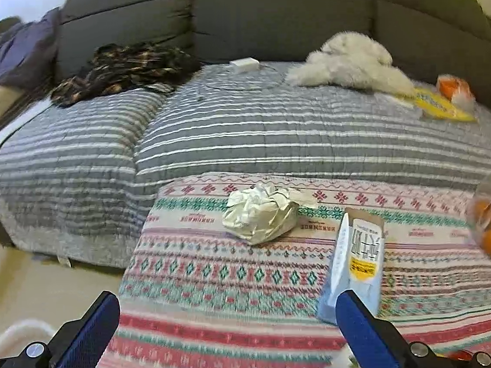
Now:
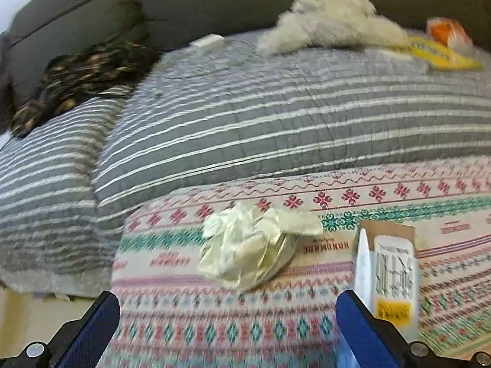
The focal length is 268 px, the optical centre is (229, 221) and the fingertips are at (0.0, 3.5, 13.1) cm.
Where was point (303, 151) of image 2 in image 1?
[310, 161]
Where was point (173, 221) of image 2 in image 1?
[204, 192]
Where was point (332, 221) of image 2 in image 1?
[325, 211]
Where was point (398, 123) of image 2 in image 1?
[387, 152]
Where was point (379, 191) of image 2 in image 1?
[363, 197]
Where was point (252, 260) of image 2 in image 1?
[266, 218]
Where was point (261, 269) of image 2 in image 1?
[270, 228]
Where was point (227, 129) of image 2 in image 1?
[255, 134]
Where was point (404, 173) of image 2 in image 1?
[385, 188]
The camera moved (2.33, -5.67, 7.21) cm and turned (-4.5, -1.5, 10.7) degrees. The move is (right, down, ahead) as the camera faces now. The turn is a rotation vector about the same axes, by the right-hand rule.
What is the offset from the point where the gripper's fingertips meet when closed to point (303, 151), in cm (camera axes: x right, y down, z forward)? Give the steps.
Match in image 1: (310, 161)
Lens distortion: too large to triangulate
Depth by eye ≈ 26.5 cm
Right of the camera ≈ 7.8 cm
Down from the camera ≈ -7.3 cm
From the fingertips = (right, down, depth) - fingertips = (7.8, -7.3, 26.5) - (0.0, 3.5, 13.1) = (7.8, -10.8, 13.4) cm
Would closing now pinch that exact spot? no
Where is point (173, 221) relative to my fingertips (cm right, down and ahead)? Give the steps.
Match in image 1: (204, 192)
Lens distortion: small
Corrected for the turn = (204, 192) rotated by (4.5, 1.5, -10.7) degrees = (204, 175)
Parallax in y = 175 - 221 = -46 px
Pixels from centre = 175 - 221 = -46 px
Depth = (focal length × move down - pixels from centre × move ahead) / parallax = (268 × (-5.67) - (-46) × 7.21) / (-46) = (-1519.56 - (-331.66)) / (-46) = -1187.9 / (-46) = 25.8 cm
Right of the camera = (x - centre x) × depth / focal length = (173 - 229) × 25.8 / 268 = -5.4 cm
Down from the camera = (y - centre y) × depth / focal length = (221 - 221) × 25.8 / 268 = 0.0 cm
From the fingertips = (right, down, depth) - fingertips = (-5.4, 0.0, 25.8) - (0.0, 3.5, 13.1) = (-5.4, -3.5, 12.7) cm
Would closing now pinch that exact spot? no
